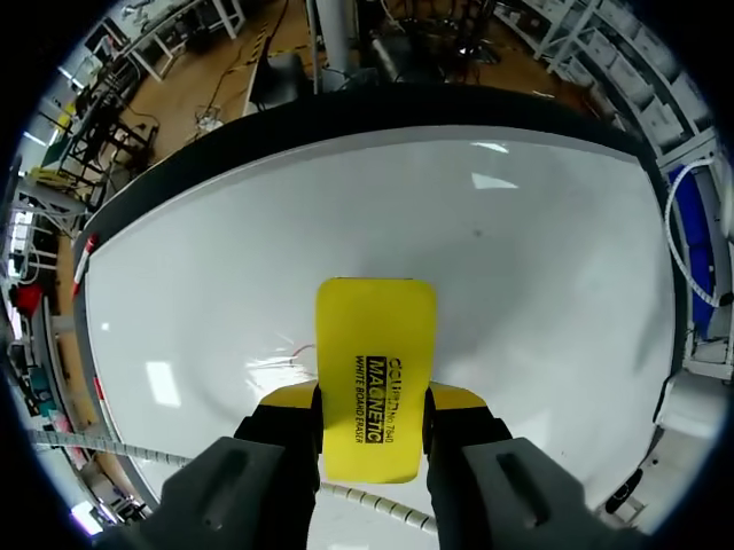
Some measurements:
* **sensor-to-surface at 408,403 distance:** 9 cm
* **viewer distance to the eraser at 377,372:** 9 cm
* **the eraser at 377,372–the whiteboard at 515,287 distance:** 12 cm
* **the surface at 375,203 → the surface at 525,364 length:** 16 cm
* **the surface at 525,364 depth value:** 14 cm
